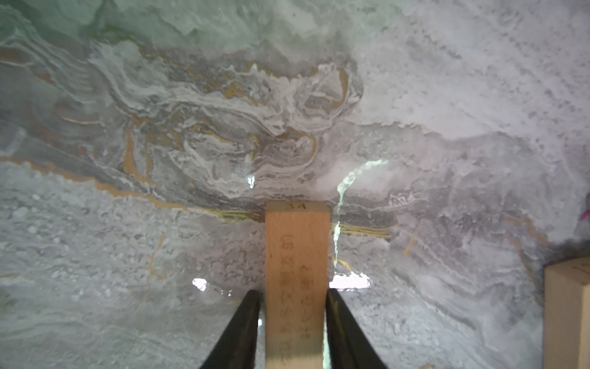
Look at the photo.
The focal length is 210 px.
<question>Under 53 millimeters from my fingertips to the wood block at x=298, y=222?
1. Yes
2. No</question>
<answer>1</answer>
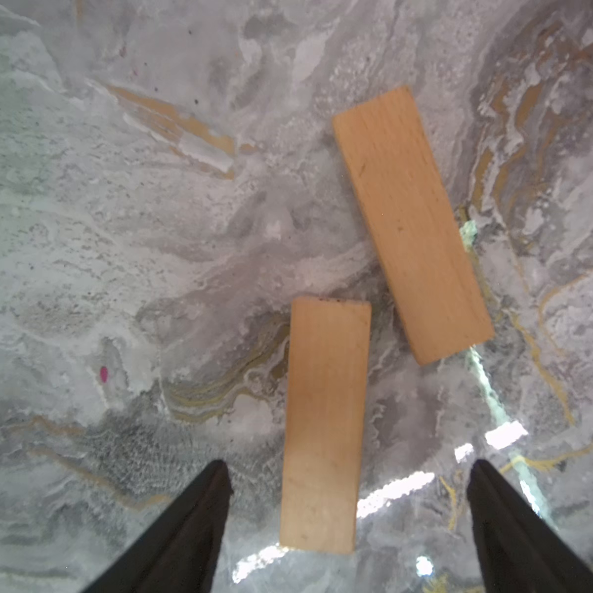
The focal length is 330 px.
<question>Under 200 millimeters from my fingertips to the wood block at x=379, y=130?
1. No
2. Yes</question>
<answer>2</answer>
